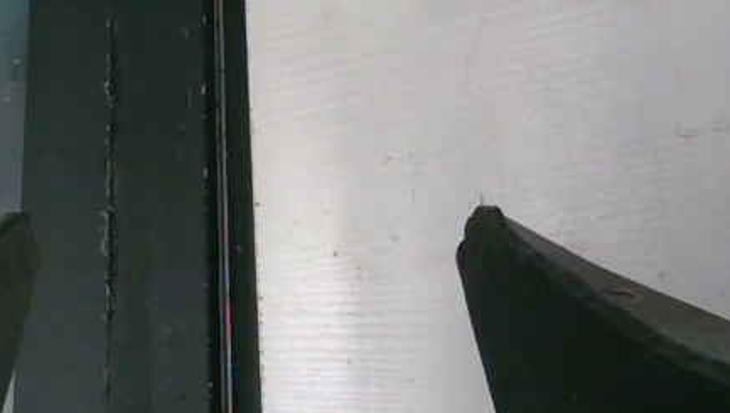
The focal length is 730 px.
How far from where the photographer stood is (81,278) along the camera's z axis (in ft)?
1.272

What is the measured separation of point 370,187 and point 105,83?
0.169 meters

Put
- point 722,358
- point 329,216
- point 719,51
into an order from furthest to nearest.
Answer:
1. point 329,216
2. point 719,51
3. point 722,358

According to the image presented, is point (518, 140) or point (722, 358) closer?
point (722, 358)

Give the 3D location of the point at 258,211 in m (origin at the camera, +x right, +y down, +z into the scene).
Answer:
(-0.053, 0.002, 0.355)

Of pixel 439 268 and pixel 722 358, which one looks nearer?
pixel 722 358

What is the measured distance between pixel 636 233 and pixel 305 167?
5.64 inches

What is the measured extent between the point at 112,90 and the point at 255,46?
0.093m

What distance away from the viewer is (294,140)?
0.352 meters

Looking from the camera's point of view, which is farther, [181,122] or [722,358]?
[181,122]

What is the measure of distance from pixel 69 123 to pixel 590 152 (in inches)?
10.89

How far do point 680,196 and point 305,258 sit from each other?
0.514 feet

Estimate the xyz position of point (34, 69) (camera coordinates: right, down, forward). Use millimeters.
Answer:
(-200, -82, 413)

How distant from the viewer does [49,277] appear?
395 mm

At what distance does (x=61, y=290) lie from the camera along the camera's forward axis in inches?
15.43

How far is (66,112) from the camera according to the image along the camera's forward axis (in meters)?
0.401

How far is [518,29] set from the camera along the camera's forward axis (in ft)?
1.059

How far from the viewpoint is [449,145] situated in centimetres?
32.8

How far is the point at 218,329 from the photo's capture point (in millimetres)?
361

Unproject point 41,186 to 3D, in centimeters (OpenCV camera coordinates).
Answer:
(-18.9, -1.1, 40.3)

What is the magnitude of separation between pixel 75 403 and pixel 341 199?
185mm

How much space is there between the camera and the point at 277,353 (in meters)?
0.345

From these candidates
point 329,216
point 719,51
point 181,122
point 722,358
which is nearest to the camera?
point 722,358
